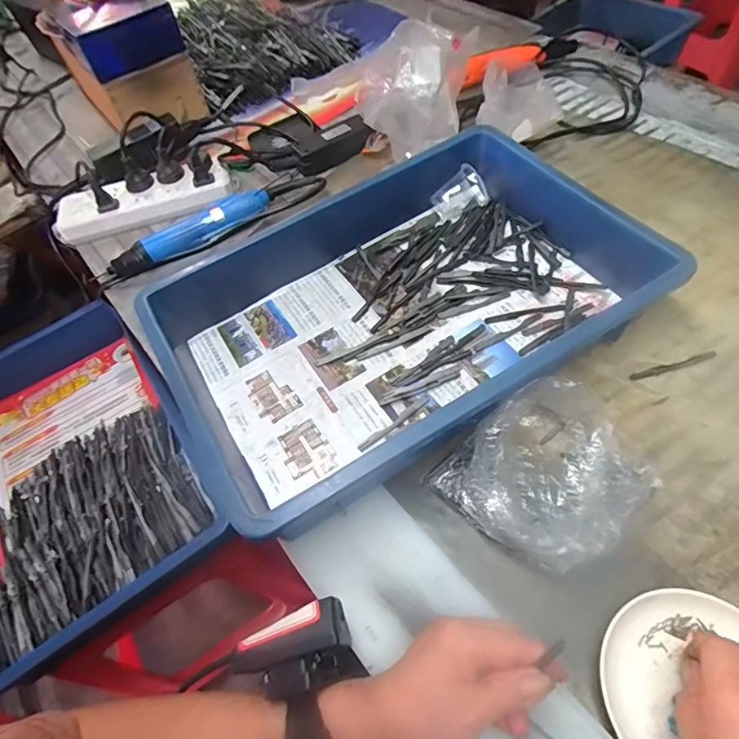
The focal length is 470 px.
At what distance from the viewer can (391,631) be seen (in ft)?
1.116

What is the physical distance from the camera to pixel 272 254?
0.502m

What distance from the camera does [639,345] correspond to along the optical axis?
45.5 cm

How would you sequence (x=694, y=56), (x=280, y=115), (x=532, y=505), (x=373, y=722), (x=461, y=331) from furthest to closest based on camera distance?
1. (x=694, y=56)
2. (x=280, y=115)
3. (x=461, y=331)
4. (x=532, y=505)
5. (x=373, y=722)

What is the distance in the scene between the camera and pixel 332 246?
1.758 ft

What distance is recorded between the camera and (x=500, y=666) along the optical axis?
0.275 metres

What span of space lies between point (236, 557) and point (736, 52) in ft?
6.900

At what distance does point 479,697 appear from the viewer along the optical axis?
26.6 centimetres

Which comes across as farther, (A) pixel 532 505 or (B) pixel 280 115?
(B) pixel 280 115

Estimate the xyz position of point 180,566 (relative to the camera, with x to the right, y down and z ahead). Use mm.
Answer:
(-199, 207, 500)

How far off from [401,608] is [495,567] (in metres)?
0.079

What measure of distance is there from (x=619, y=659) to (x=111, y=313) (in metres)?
0.732

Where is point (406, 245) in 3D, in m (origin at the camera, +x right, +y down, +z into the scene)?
(0.042, -0.141, 0.543)

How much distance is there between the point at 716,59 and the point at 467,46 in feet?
5.025

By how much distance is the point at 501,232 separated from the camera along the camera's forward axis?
537 mm

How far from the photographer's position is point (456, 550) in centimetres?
36.8

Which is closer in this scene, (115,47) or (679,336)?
(679,336)

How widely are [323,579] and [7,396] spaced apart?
622mm

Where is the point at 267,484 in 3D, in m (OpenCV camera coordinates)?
(-0.087, 0.098, 0.405)

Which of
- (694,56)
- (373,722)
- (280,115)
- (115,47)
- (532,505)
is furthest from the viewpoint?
(694,56)

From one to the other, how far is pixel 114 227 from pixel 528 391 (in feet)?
1.810

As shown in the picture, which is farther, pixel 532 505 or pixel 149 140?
pixel 149 140

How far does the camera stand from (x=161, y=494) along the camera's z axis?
53.6 cm
